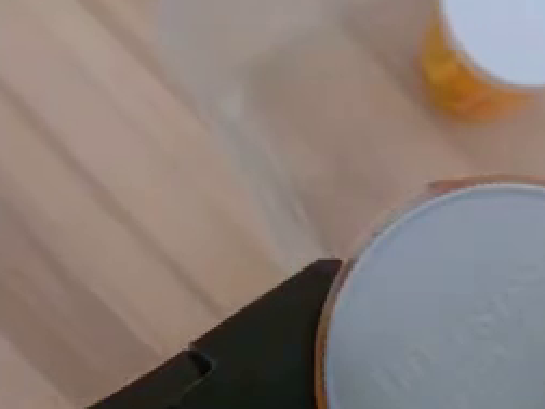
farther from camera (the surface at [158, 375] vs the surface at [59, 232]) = the surface at [59, 232]
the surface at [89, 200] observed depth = 9.4 in
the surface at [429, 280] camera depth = 3.3 in
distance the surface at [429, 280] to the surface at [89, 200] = 6.8 in
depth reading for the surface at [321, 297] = 3.6 in
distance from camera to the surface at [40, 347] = 9.4 in
